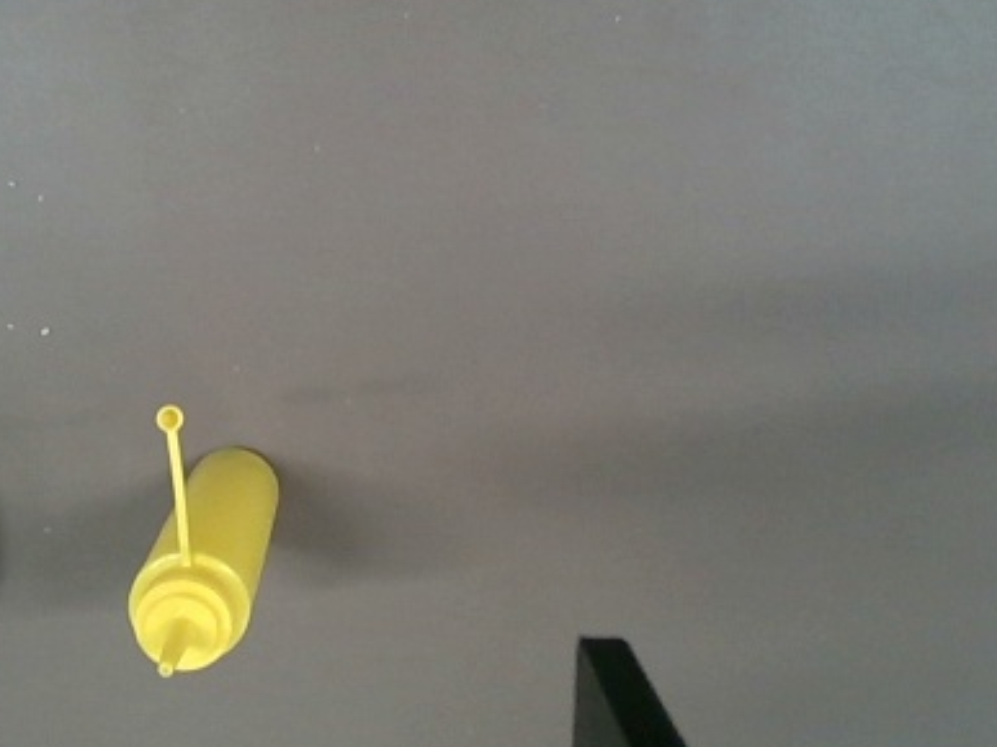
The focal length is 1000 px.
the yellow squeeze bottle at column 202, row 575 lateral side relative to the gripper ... left
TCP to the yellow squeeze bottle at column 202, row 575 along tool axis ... 21.1 cm
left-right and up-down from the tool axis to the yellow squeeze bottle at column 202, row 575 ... left by 4.7 cm / down by 7.3 cm
